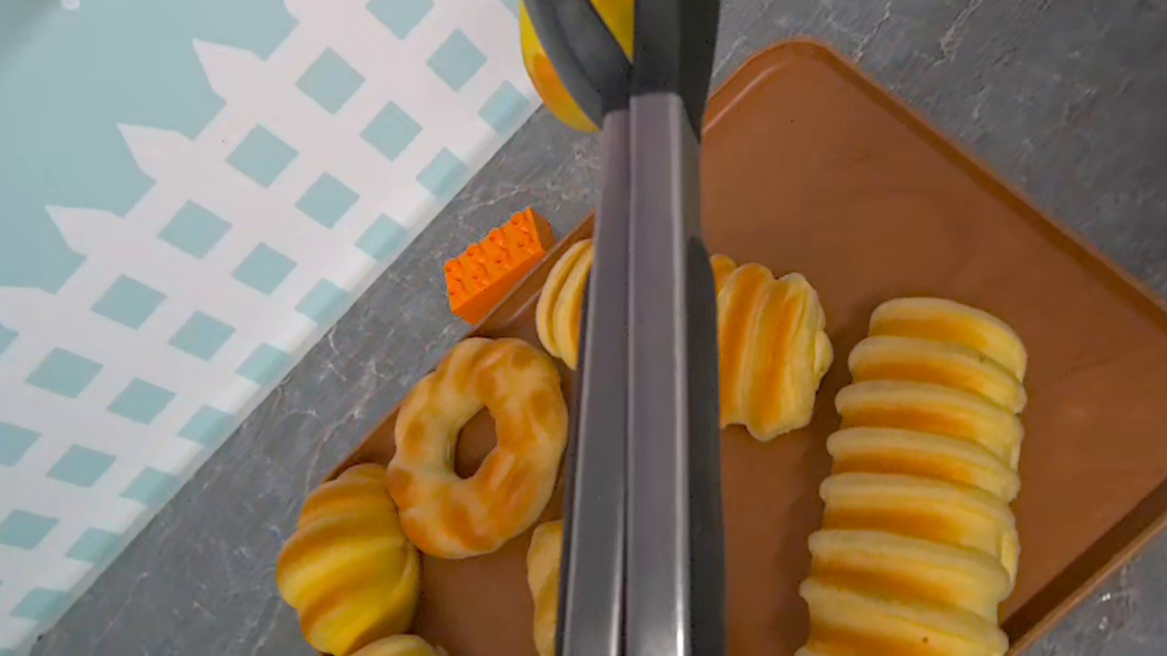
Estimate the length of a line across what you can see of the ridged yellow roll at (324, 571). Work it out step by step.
Physical size ≈ 6.3 cm
Edge pixels: (278, 590), (406, 538)
Size in the image = sqrt((406 - 278)^2 + (590 - 538)^2) = 138 px
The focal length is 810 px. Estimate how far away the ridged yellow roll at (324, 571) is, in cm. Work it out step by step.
Distance from the camera = focal length * physical size / size in the image = 810 * 6.3 / 138 = 37.0 cm
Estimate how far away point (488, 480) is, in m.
0.37
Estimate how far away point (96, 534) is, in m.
0.58
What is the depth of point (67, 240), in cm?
45.8
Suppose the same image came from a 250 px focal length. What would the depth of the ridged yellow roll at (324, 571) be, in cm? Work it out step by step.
Distance from the camera = focal length * physical size / size in the image = 250 * 6.3 / 138 = 11.4 cm
